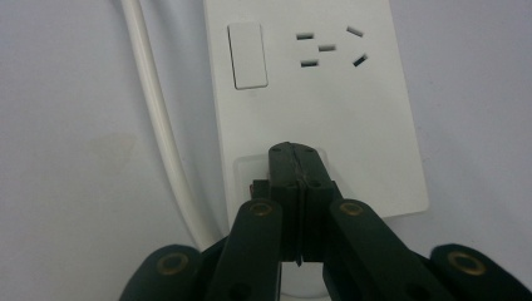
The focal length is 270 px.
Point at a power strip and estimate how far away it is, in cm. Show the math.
Location: (309, 77)
Opposite edges: (218, 117), (406, 96)
Size in pixels = √((406 - 218)² + (117 - 96)²) = 189 px
Real size ≈ 8.2 cm
Depth = focal length × real size / size in pixels = 270 × 8.2 / 189 = 11.7 cm
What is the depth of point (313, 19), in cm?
12.0
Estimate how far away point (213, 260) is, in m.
0.066
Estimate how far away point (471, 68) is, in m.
0.150
